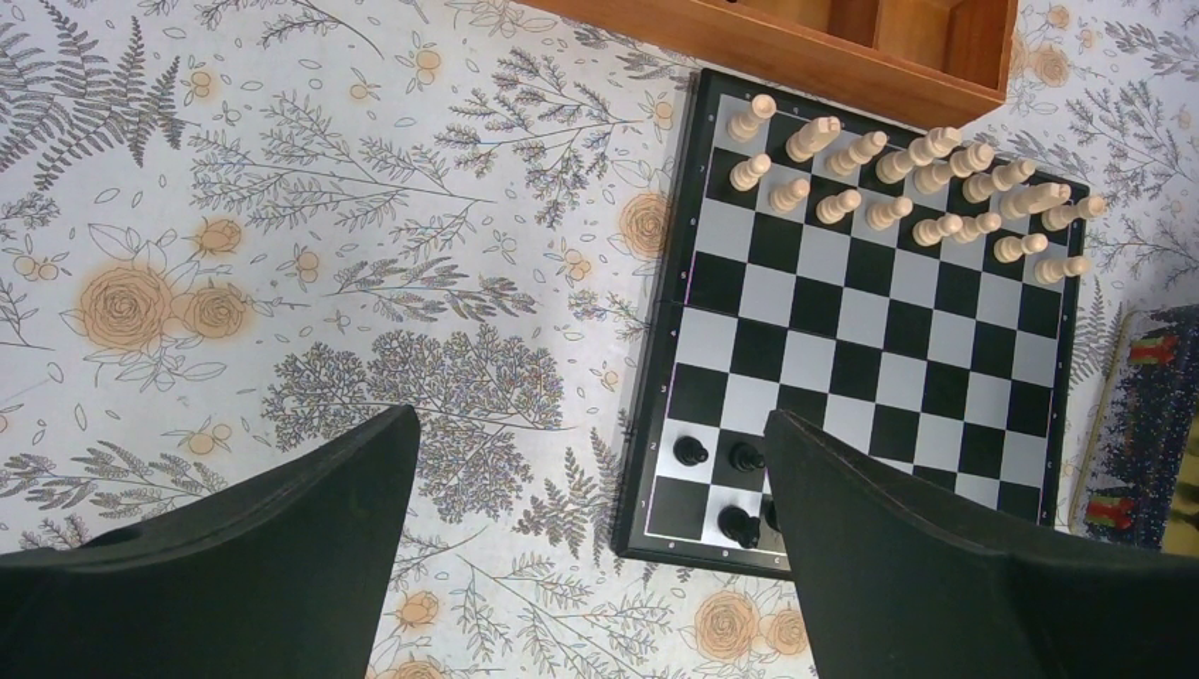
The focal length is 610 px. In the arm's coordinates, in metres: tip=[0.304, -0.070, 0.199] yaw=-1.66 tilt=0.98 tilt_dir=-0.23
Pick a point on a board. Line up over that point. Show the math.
Board: at (884, 335)
Where the gripper would land: (527, 411)
Error right in the picture: about 0.212 m
Error up in the picture: about 0.045 m
Picture right, in the arm's axes = (cos(yaw), sin(yaw)) = (cos(-1.66), sin(-1.66)) = (-0.089, -0.996)
Picture up, in the arm's axes = (-sin(yaw), cos(yaw)) = (0.996, -0.089)
Move = error right * picture right + error up * picture up = 0.212 * (-0.089, -0.996) + 0.045 * (0.996, -0.089) = (0.026, -0.215) m
Goal = tip + move = (0.304, -0.070) + (0.026, -0.215) = (0.330, -0.285) m
Length of the move = sqrt(0.026^2 + (-0.215)^2) = 0.217 m
Lined up before moving (within 0.02 m)? 0.217 >= 0.02, so no
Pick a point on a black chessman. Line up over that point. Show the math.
Black chessman: at (738, 524)
Where the gripper would land: (527, 411)
Error right in the picture: about 0.114 m
Error up in the picture: about -0.061 m
Picture right, in the arm's axes = (cos(yaw), sin(yaw)) = (cos(-1.66), sin(-1.66)) = (-0.089, -0.996)
Picture up, in the arm's axes = (-sin(yaw), cos(yaw)) = (0.996, -0.089)
Move = error right * picture right + error up * picture up = 0.114 * (-0.089, -0.996) + (-0.061) * (0.996, -0.089) = (-0.071, -0.108) m
Goal = tip + move = (0.304, -0.070) + (-0.071, -0.108) = (0.233, -0.178) m
Length of the move = sqrt((-0.071)^2 + (-0.108)^2) = 0.129 m
Lined up before moving (within 0.02 m)? 0.129 >= 0.02, so no
